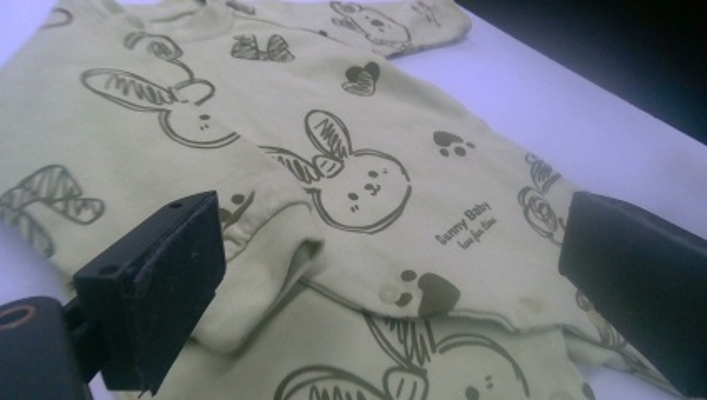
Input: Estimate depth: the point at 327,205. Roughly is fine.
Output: 7 inches
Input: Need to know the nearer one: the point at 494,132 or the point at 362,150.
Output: the point at 362,150
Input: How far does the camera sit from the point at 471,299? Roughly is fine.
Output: 6 inches
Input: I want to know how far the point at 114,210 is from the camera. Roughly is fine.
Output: 6 inches
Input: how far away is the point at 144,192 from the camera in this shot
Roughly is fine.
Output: 6 inches
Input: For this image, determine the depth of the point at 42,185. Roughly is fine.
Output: 5 inches
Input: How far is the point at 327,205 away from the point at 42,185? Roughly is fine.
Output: 4 inches
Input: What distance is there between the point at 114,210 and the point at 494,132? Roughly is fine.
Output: 10 inches
